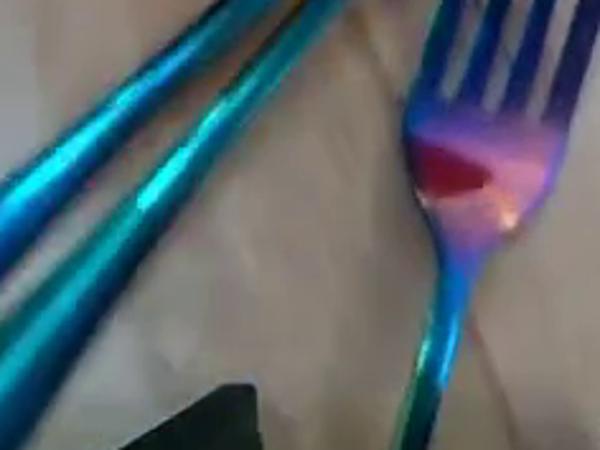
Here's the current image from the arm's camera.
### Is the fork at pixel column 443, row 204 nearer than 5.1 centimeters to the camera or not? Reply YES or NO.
NO.

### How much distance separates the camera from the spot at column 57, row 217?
~10.9 centimeters.

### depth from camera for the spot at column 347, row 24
~11.6 centimeters.

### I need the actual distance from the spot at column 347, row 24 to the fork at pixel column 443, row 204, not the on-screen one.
~2.9 centimeters.

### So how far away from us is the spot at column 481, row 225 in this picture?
~10.7 centimeters.

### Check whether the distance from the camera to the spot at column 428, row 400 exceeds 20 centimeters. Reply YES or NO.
NO.

